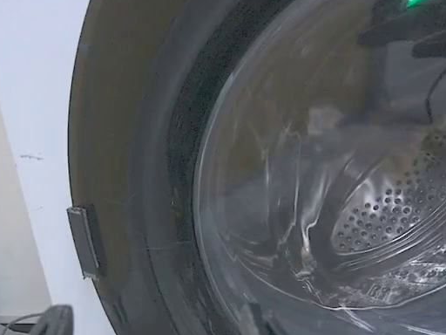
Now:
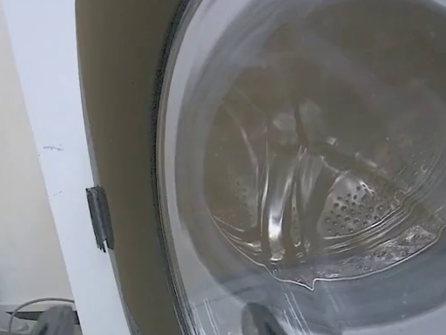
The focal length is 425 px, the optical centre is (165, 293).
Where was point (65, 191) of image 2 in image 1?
[46, 207]
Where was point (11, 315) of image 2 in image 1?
[5, 327]
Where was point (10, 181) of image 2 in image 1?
[5, 187]
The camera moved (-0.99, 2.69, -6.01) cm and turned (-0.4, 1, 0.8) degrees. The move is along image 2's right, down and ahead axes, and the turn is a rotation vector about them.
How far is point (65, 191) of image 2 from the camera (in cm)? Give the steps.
Match in image 1: (46, 207)
Lens distortion: small
With the camera's turn undone = (46, 207) rotated by (0.4, -1, -0.8) degrees = (37, 205)
Parallax in x = 37 − 65 = -28 px
Pixels from centre = 37 − 165 = -128 px
Depth = (focal length × move right − pixels from centre × move ahead) ÷ parallax = (425 × (-0.99) − (-128) × (-6.01)) ÷ (-28) = (-420.75 − 769.28) ÷ (-28) = -1190.03 ÷ (-28) = 42.5 cm
